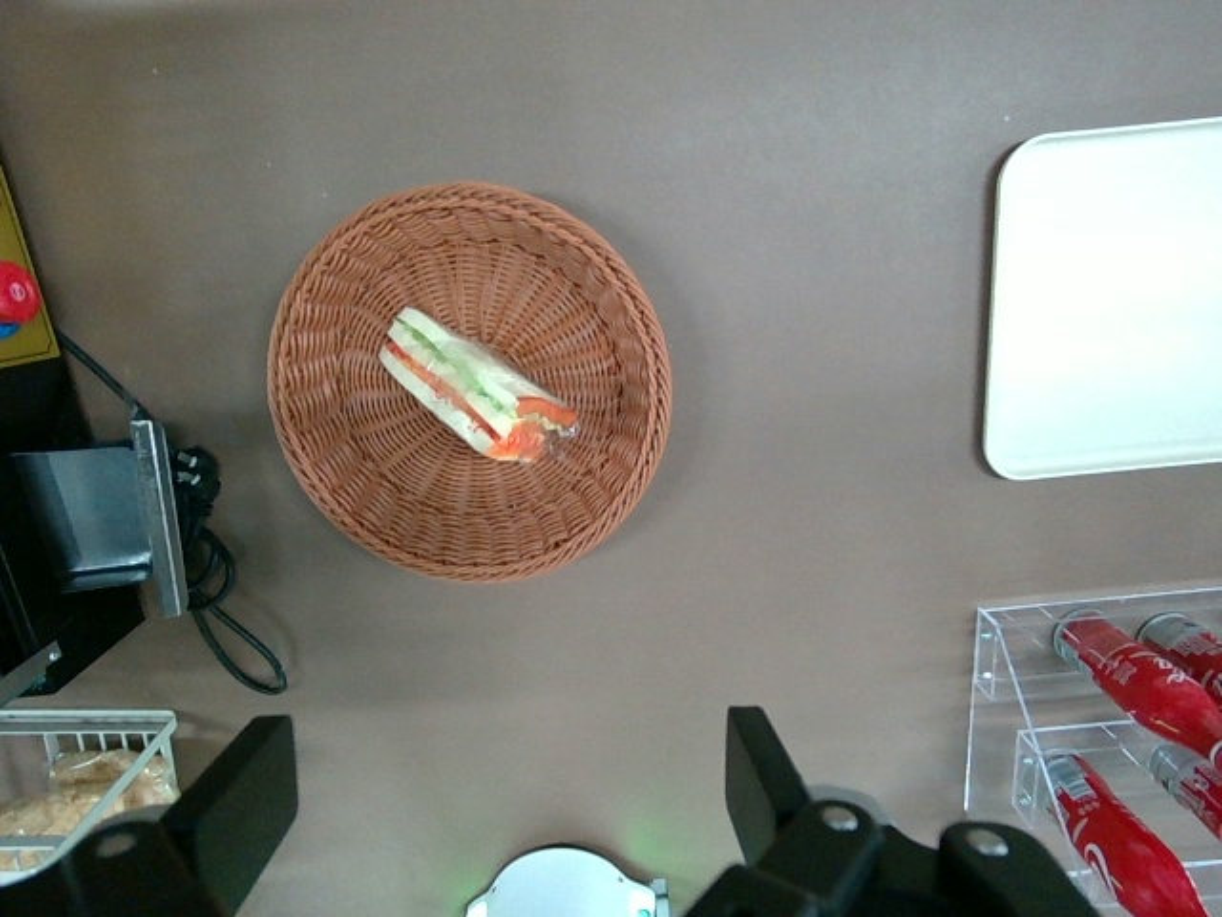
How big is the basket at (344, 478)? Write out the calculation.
Physical span ≈ 29.2 cm
Edge pixels: (268, 383), (671, 383)
Apparent span = 671 − 268 = 403 px
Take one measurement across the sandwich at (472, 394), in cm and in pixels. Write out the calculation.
Physical span ≈ 5.6 cm
Edge pixels: (448, 429), (496, 360)
Apparent span = √((496 − 448)² + (429 − 360)²) = 84 px
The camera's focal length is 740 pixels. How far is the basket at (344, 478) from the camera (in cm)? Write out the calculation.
Depth = focal length × physical span ÷ apparent span = 740 × 29.2 ÷ 403 = 53.6 cm
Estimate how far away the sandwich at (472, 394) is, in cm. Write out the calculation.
Depth = focal length × physical span ÷ apparent span = 740 × 5.6 ÷ 84 = 49.3 cm
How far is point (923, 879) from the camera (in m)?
0.10
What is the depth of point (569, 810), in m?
0.71
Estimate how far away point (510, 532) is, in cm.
59.8
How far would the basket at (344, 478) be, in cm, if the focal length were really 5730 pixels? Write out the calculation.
Depth = focal length × physical span ÷ apparent span = 5730 × 29.2 ÷ 403 = 415.2 cm
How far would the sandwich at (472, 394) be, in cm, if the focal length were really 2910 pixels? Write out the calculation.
Depth = focal length × physical span ÷ apparent span = 2910 × 5.6 ÷ 84 = 194.0 cm
